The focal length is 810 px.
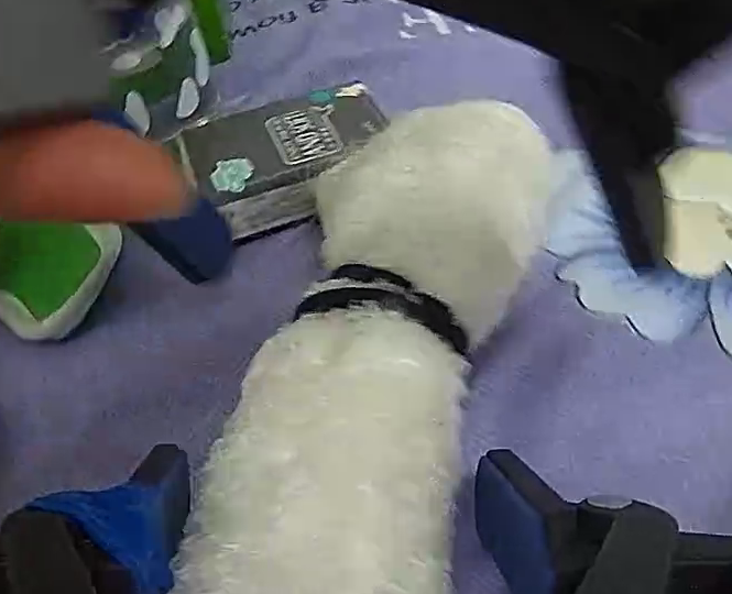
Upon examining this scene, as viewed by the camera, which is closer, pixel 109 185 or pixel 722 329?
pixel 109 185

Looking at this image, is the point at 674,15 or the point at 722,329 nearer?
the point at 674,15

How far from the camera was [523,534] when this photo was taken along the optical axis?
0.340 ft

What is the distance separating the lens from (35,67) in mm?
82

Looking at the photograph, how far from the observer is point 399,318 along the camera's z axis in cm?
15.6

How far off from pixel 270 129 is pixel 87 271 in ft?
0.233

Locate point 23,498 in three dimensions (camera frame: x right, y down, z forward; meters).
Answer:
(-0.079, 0.048, 0.176)

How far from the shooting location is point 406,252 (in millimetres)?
171

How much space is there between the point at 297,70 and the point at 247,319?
142 millimetres

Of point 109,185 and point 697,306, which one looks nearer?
point 109,185

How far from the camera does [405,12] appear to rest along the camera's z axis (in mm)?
351

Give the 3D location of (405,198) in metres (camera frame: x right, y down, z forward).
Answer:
(0.009, -0.022, 0.182)

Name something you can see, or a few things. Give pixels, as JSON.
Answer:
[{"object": "black hair tie", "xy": [437, 318]}]

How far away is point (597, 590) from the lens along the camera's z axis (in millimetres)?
75

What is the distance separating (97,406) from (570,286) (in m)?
0.124

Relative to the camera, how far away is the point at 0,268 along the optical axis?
0.236 m

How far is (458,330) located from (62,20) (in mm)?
103

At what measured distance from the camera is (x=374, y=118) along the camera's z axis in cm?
24.8
